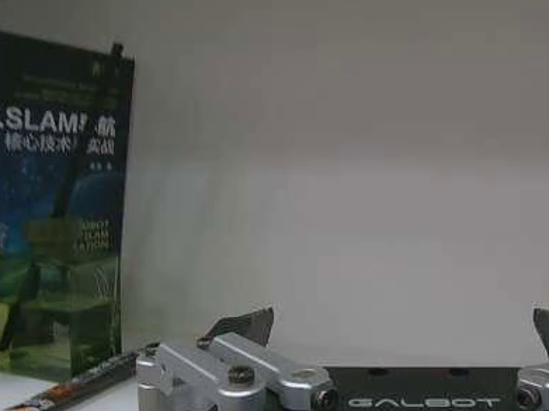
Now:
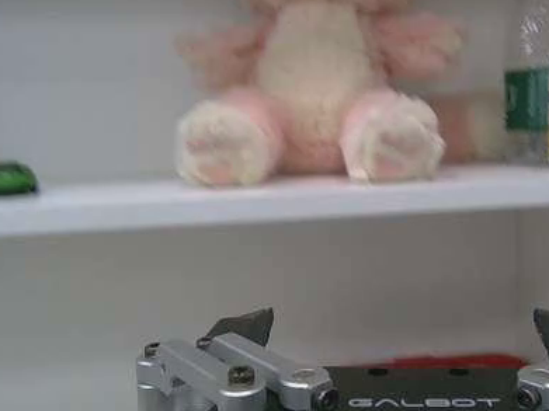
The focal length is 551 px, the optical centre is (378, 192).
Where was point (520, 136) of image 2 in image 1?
out of view
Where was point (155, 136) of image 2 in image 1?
[527, 320]
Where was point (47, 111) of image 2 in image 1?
[397, 275]
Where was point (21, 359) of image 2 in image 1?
out of view
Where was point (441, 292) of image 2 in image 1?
out of view
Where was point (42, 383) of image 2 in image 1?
out of view
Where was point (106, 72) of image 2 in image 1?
[472, 232]
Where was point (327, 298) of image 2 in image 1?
out of view
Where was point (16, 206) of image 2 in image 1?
out of view
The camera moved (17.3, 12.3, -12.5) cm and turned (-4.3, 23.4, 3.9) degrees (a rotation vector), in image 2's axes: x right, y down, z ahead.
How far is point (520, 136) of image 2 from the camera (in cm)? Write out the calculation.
Same point in image 1: out of view, so can't triangulate
Estimated depth ≈ 48.7 cm
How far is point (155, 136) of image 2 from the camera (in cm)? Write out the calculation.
Same point in image 1: (527, 320)
Lens distortion: small
Without the rotation = (527, 320) rotated by (4.3, -23.4, -3.9) degrees = (304, 271)
Shift in x = 304 − 155 = 149 px
Pixels from centre = 304 − 378 = -74 px
Depth = (focal length × move right − pixels from centre × move ahead) ÷ shift = (551 × 17.3 − (-74) × (-12.5)) ÷ 149 = (9532.3 − 925) ÷ 149 = 8607.3 ÷ 149 = 57.8 cm
